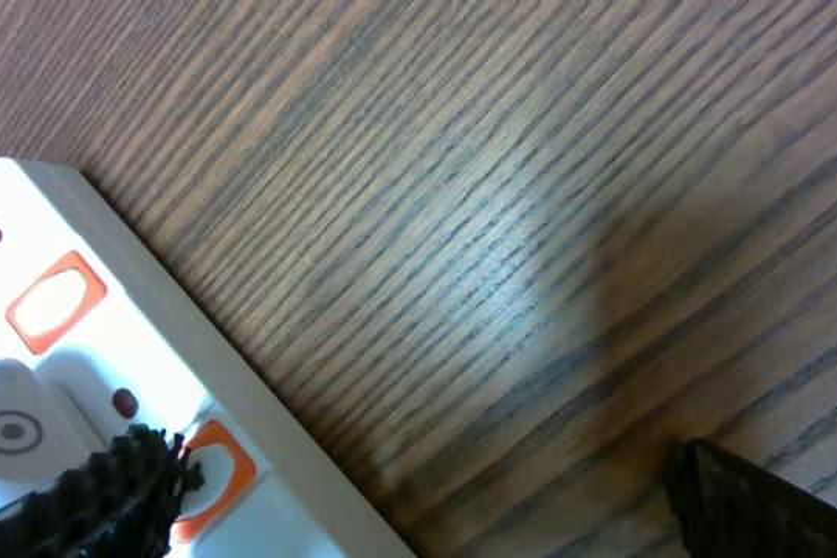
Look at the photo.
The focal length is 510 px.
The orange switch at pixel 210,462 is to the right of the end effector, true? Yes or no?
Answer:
No.
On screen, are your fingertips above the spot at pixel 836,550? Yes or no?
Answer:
Yes.
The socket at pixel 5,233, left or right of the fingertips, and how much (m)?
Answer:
Left by 0.104 meters.
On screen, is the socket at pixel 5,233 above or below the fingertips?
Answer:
Above.
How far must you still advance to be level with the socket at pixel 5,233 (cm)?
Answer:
Approximately 4.2 centimeters.
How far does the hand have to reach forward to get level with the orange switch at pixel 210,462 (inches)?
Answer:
Approximately 0.3 inches.
